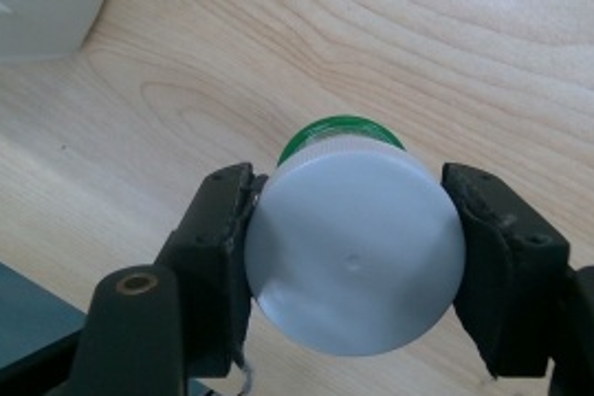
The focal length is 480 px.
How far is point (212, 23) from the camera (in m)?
0.212
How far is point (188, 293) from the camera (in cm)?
7.4
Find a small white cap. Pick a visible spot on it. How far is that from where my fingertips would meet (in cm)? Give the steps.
Where the fingertips would meet: at (347, 203), depth ≈ 11.2 cm
Small white cap: at (353, 236), depth ≈ 8.4 cm
Forward = object depth − fingertip depth = 8.4 − 11.2 = -2.8 cm
Right of the fingertips ≈ -0.1 cm
Down from the fingertips ≈ 0.4 cm
Total distance = √(forward² + right² + down²) = √((-2.8)² + (-0.1)² + 0.4²) = 2.8 cm
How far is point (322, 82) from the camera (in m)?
0.213
